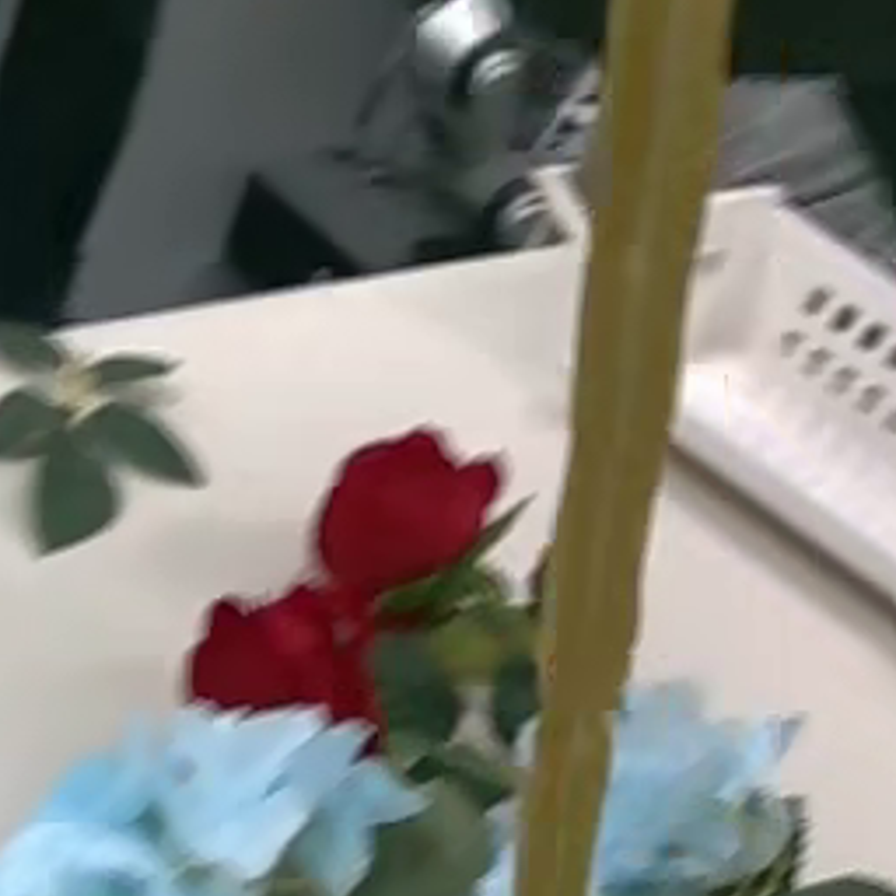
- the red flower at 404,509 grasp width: 2.3 in
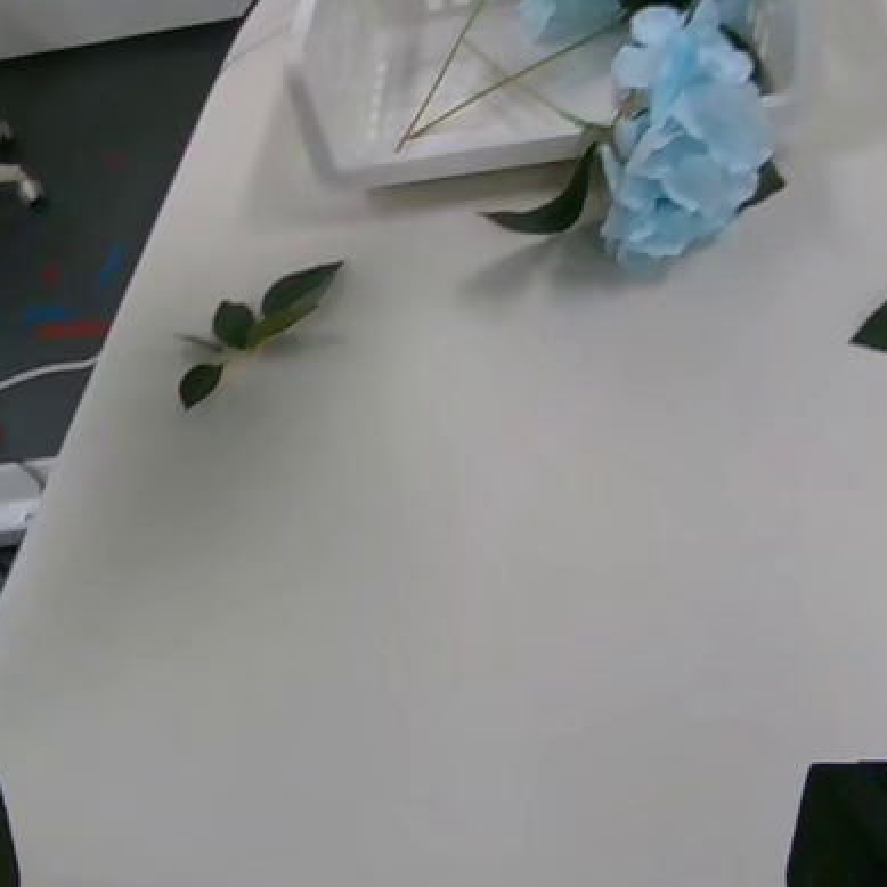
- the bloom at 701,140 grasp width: 3.7 in
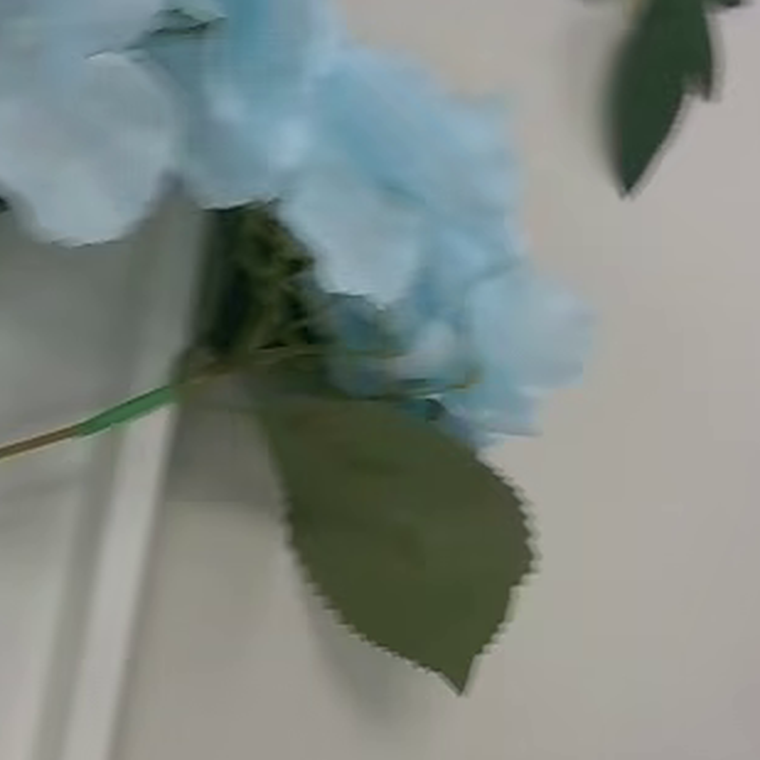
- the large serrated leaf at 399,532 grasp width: 3.5 in
